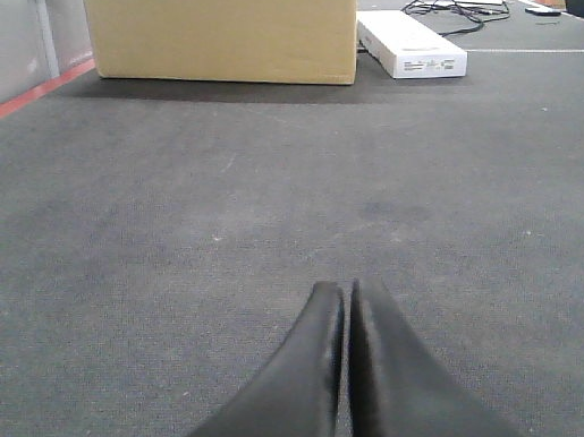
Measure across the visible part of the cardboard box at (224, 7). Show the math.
True size ≈ 45.1 cm
Edge pixels: (85, 7), (356, 7)
Size in pixels = 356 − 85 = 271 px
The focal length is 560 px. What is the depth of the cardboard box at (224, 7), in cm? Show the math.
Depth = focal length × true size / size in pixels = 560 × 45.1 / 271 = 93.2 cm
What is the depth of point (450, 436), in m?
0.065
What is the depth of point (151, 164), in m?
0.648
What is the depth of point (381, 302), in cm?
11.1
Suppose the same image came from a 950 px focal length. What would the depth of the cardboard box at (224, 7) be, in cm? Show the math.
Depth = focal length × true size / size in pixels = 950 × 45.1 / 271 = 158.1 cm
